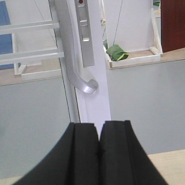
point-to-point distance the spot at pixel column 151, row 174–the lock plate at pixel column 83, row 20: 431 mm.
depth at the lock plate at pixel column 83, row 20: 473 mm.
distance to the spot at pixel column 164, row 140 minus distance to the spot at pixel column 75, row 118: 1021 mm.
distance camera to the spot at pixel column 71, row 107: 566 mm.
the spot at pixel column 62, row 103 distance from lens: 571 mm.
dist the spot at pixel column 71, row 107 to the spot at pixel column 62, row 103: 24 mm.
depth at the spot at pixel column 132, row 161: 85 mm.
closer: the spot at pixel column 184, row 84 or the spot at pixel column 151, row 174: The spot at pixel column 151, row 174.
